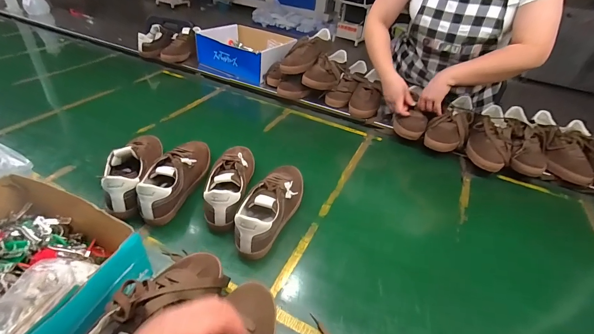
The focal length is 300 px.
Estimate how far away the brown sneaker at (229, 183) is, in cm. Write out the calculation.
Edge pixels: (243, 146), (210, 229)
Physical size parallel to the image plane ≈ 20.7 cm
Size in pixels = √((243 - 210)² + (229 - 146)²) = 89 px
Depth = focal length · physical size / size in pixels = 300 · 20.7 / 89 = 69.8 cm
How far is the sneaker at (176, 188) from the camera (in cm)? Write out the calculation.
Edge pixels: (203, 142), (145, 222)
Physical size parallel to the image plane ≈ 23.0 cm
Size in pixels = √((203 - 145)² + (222 - 142)²) = 99 px
Depth = focal length · physical size / size in pixels = 300 · 23.0 / 99 = 69.7 cm
